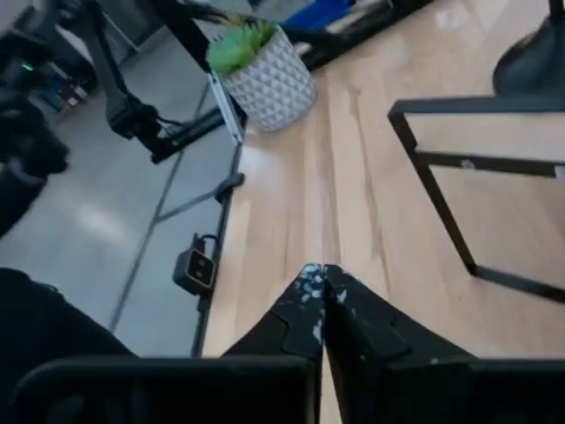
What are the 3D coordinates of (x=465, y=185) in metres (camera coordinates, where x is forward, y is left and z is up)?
(0.379, -0.183, 0.026)

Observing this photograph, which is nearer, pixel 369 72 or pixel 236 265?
pixel 236 265

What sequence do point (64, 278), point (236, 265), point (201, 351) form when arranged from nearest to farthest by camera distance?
point (201, 351) < point (236, 265) < point (64, 278)

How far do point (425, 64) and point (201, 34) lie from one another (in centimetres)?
40.0

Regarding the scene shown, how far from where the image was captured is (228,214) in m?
0.602

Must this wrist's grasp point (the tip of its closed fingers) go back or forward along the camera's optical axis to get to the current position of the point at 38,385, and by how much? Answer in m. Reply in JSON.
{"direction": "back", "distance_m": 0.074}

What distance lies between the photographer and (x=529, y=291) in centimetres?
28.4

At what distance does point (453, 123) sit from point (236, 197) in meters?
0.435

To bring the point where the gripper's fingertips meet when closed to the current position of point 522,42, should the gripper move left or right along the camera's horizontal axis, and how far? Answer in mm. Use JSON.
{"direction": "right", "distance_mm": 130}

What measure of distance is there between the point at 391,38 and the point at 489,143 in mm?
528

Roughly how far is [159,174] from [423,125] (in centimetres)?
332.6

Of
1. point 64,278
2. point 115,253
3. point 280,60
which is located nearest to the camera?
point 280,60

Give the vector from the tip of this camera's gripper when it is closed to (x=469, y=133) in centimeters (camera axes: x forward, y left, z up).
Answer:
(10.7, -9.6, 6.4)

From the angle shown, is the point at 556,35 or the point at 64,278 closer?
the point at 556,35

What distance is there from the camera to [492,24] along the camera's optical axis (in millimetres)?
515

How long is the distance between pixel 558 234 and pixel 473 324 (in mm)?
98

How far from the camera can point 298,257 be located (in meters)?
0.453

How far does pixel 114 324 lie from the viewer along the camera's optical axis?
2.247 meters

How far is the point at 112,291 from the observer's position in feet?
8.251

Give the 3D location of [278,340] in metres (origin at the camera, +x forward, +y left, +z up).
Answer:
(0.063, 0.001, -0.021)

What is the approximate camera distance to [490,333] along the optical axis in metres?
0.282

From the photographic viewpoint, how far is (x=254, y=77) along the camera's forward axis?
602 millimetres

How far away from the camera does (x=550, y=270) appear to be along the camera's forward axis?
28.5cm

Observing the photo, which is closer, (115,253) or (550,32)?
(550,32)

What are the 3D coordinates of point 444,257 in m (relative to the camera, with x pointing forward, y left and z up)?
(0.343, -0.146, -0.041)

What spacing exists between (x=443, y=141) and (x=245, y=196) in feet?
1.363

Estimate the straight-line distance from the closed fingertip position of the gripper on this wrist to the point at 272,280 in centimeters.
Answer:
35.0
